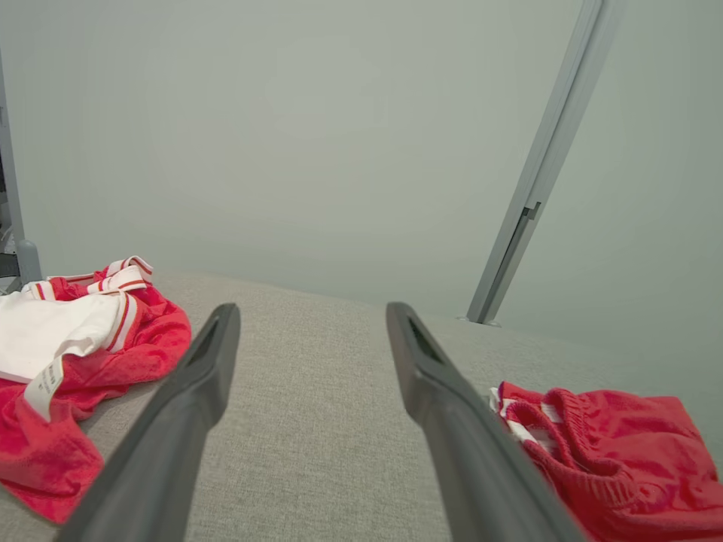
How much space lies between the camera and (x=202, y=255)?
745mm

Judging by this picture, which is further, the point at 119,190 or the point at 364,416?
the point at 119,190

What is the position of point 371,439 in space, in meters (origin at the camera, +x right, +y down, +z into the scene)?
(0.007, 0.122, 0.263)

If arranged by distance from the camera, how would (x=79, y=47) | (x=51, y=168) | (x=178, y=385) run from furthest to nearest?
(x=51, y=168)
(x=79, y=47)
(x=178, y=385)

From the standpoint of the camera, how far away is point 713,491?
23.5 centimetres

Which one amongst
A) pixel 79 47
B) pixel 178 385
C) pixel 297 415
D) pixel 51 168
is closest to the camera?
pixel 178 385

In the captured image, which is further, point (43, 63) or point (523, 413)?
point (43, 63)

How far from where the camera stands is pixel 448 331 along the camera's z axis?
18.20 inches

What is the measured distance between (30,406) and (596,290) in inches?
36.53

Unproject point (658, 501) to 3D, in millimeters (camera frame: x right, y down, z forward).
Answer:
(169, 131, 213)

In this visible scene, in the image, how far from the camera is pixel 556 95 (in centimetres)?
67.5

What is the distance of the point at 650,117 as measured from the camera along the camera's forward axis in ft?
2.276

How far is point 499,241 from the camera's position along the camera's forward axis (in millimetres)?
769

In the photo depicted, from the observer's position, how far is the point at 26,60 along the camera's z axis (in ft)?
1.941

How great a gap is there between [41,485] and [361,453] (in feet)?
0.617

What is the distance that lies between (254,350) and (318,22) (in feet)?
1.820

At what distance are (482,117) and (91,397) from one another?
0.695 meters

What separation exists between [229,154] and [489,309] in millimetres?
626

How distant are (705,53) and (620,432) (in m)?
0.731

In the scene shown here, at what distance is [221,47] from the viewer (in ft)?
2.005

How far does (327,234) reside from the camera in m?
0.742

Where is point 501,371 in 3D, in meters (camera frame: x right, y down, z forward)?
(0.142, 0.103, 0.389)

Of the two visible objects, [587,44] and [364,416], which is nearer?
[364,416]
